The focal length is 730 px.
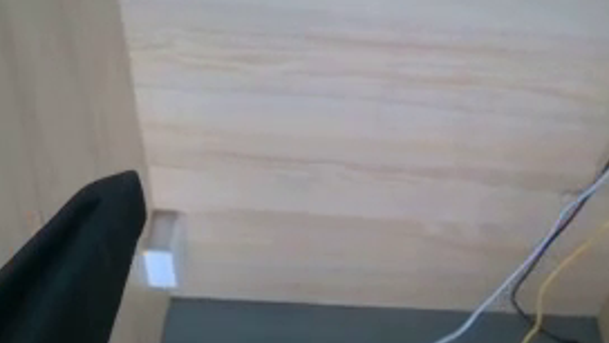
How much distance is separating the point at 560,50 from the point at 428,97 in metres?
0.176

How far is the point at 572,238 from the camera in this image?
1121mm

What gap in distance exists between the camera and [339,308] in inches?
49.58

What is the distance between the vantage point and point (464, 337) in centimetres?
121.4

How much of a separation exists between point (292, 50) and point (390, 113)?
15.7cm

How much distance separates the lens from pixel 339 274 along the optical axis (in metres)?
1.214

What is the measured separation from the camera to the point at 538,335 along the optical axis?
1.217m

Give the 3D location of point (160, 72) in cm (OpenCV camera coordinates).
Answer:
(-17.6, -12.0, 98.0)

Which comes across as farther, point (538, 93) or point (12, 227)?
point (538, 93)

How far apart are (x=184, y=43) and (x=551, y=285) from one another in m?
0.693

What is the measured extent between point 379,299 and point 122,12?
61.7 cm

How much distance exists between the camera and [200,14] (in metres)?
0.923

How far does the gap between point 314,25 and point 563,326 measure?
26.89 inches

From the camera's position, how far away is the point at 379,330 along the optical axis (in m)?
1.225

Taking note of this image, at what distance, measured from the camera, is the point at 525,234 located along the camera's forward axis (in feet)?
3.717

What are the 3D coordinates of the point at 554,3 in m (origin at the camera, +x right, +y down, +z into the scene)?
(0.298, -0.197, 0.880)

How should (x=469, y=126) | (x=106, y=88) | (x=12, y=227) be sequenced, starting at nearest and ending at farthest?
(x=12, y=227)
(x=106, y=88)
(x=469, y=126)

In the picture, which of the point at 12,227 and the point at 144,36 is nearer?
the point at 12,227

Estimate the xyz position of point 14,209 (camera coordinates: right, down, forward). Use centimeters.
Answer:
(-24.0, 3.4, 65.9)

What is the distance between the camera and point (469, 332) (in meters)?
1.218

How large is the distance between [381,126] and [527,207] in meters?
0.268

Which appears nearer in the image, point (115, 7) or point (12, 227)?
point (12, 227)

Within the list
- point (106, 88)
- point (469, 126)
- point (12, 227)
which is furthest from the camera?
point (469, 126)
